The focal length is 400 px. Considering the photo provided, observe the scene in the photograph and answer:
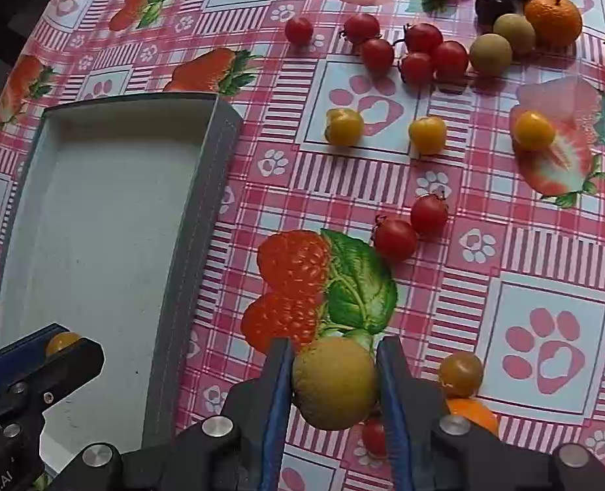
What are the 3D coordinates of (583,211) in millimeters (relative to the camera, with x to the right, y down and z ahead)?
(152, -19, 180)

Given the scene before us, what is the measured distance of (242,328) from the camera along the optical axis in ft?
0.77

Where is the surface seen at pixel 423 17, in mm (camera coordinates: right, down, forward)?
(79, -155, 232)

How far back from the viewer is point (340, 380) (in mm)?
108

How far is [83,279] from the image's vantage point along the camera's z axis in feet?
0.92

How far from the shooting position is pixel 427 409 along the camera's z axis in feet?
0.27

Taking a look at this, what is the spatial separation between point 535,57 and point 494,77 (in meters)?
0.04

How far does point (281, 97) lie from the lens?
25.5 centimetres

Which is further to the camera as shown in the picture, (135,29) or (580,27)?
(135,29)

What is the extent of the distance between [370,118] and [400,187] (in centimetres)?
4.8

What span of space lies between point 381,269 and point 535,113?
121 millimetres

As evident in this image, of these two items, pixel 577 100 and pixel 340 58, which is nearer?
pixel 577 100

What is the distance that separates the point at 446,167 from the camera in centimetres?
21.1

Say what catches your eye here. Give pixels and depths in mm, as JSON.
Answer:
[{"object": "tray", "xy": [95, 222], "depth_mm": 287}, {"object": "brown-green round fruit", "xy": [335, 382], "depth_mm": 108}]

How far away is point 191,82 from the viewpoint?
11.24 inches

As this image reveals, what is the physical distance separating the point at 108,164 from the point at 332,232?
19.6 centimetres

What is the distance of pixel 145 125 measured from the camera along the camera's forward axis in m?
0.29

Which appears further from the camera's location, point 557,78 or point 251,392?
point 557,78
